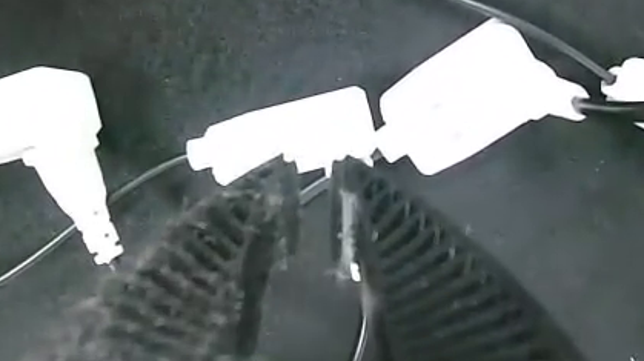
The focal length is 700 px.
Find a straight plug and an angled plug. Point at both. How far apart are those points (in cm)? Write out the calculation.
Straight plug: at (280, 134), depth ≈ 20.7 cm
Angled plug: at (3, 125), depth ≈ 19.7 cm
Difference across the image ≈ 7.7 cm
Depth difference = 20.7 - 19.7 = 1.0 cm
Distance = √(difference across the image² + depth difference²) = √(7.7² + 1.0²) = 7.8 cm
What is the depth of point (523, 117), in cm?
21.4
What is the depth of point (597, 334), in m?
0.256
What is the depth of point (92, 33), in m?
0.221
